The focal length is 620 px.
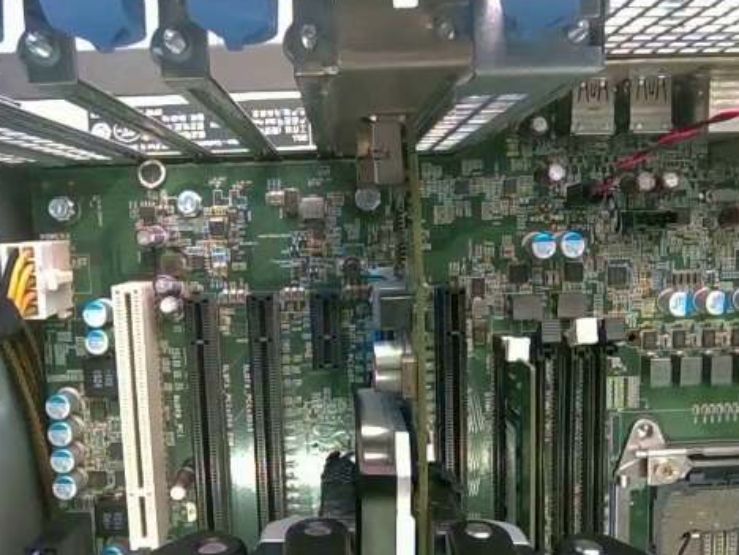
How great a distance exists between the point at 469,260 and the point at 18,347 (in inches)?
5.85

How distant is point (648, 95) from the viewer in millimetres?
190

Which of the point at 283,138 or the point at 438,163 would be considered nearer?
the point at 283,138

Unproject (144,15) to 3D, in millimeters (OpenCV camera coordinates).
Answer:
(-32, -37, 88)

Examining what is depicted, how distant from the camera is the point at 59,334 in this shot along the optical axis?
203mm

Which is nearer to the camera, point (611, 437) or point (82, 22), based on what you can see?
point (82, 22)

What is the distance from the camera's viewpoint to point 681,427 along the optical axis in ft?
0.70

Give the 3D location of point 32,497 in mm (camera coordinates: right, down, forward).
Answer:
(-113, 74, 203)

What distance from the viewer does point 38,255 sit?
18.0cm

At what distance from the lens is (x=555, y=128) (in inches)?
7.98

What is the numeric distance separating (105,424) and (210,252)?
68 millimetres

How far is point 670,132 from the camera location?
194 millimetres

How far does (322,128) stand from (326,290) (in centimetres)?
6.8

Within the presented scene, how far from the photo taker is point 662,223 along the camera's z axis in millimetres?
205

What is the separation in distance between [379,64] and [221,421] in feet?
0.48

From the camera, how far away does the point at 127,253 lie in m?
0.20

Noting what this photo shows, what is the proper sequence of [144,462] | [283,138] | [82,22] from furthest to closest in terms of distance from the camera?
[144,462] > [283,138] > [82,22]

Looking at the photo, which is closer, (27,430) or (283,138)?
(283,138)

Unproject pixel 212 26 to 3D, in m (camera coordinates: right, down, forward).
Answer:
(-0.022, -0.035, 0.086)

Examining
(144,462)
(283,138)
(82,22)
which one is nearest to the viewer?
(82,22)

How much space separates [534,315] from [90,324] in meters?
0.14

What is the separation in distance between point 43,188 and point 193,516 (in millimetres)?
120

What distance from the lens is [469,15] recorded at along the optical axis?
94 mm
